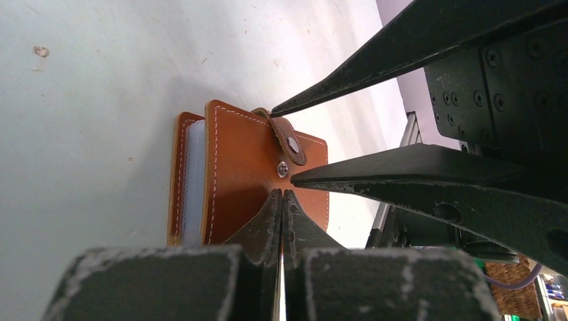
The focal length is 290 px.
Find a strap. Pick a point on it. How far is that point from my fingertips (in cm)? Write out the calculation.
Where the fingertips would meet: pixel (282, 196), depth ≈ 14.9 cm
Strap: pixel (280, 125), depth ≈ 15.6 cm
Ahead = object depth − fingertip depth = 15.6 − 14.9 = 0.7 cm
Right of the fingertips ≈ -0.1 cm
Down from the fingertips ≈ -3.7 cm
Straight-line distance = √(ahead² + right² + down²) = √(0.7² + (-0.1)² + (-3.7)²) = 3.8 cm
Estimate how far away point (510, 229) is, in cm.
8.2
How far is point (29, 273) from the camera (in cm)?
8.9
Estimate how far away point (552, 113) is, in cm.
7.7
